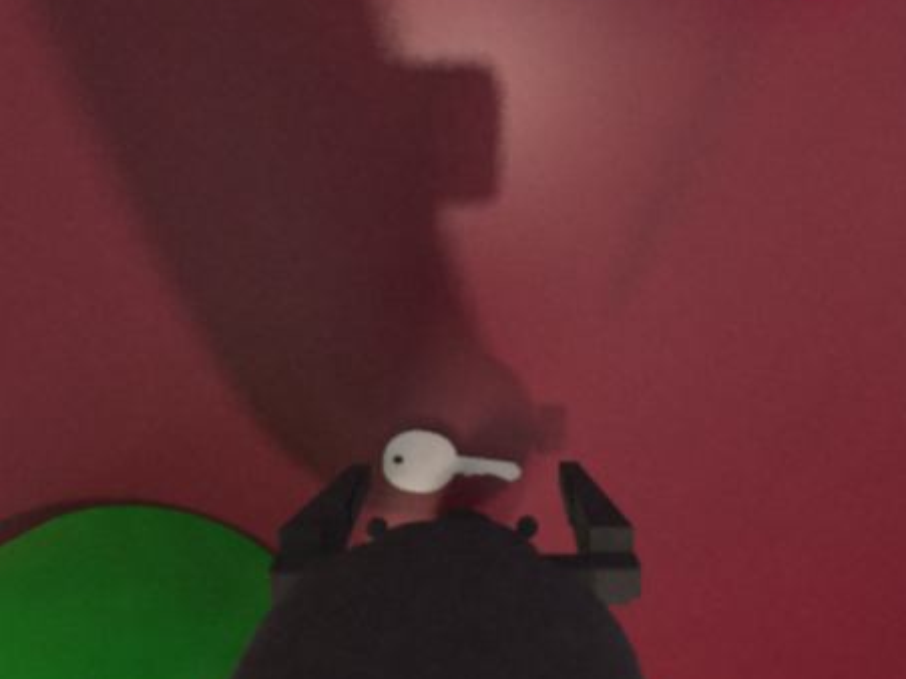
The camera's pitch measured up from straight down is 25°.
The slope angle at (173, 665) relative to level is 83°.
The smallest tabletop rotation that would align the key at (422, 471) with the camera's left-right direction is 10°.
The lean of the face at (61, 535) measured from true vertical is 15°.
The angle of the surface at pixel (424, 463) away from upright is 90°.
